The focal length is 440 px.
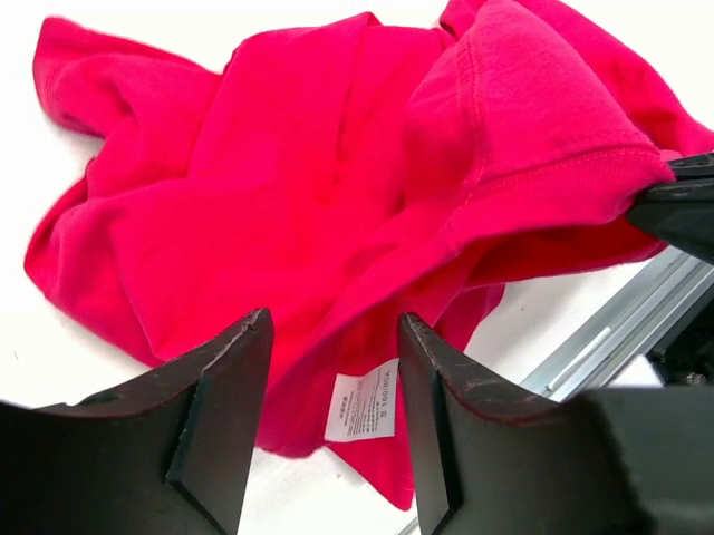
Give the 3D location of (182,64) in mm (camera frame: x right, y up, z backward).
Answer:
(-95, 119, -248)

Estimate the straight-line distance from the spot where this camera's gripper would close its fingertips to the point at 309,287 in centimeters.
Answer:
8.9

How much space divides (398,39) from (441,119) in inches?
5.35

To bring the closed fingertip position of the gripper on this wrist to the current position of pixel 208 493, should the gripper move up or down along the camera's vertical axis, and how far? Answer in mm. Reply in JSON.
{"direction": "down", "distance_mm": 27}

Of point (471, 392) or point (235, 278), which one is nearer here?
point (471, 392)

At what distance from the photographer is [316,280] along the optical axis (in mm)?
238

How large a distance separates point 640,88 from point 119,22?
1.009 ft

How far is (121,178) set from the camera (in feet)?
0.709

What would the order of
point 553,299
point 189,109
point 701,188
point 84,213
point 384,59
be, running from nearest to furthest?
point 701,188, point 84,213, point 189,109, point 384,59, point 553,299

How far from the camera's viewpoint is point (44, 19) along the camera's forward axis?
23.4cm

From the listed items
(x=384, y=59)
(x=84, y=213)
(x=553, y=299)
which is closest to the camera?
(x=84, y=213)

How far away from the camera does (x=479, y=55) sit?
16.5 centimetres

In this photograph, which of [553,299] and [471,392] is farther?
[553,299]

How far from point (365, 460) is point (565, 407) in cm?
23.8

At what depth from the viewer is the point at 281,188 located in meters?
0.243

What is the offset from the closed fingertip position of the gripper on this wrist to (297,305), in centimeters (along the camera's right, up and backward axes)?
(-2.2, -0.1, -8.2)

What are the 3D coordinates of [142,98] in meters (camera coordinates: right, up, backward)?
(-0.103, 0.086, -0.216)

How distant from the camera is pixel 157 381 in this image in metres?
0.086

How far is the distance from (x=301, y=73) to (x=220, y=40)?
6.5 cm

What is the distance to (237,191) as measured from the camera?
22.8 centimetres

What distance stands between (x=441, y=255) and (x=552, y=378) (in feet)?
0.747

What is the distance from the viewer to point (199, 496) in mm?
81

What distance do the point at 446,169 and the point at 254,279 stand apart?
0.117 meters

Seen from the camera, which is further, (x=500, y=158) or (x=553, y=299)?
(x=553, y=299)

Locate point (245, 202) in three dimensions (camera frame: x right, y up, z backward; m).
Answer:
(-0.054, 0.036, -0.229)

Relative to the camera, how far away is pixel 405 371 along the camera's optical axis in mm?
120

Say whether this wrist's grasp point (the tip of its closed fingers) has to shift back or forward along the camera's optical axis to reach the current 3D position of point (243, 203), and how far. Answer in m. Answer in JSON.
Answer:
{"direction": "forward", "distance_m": 0.079}
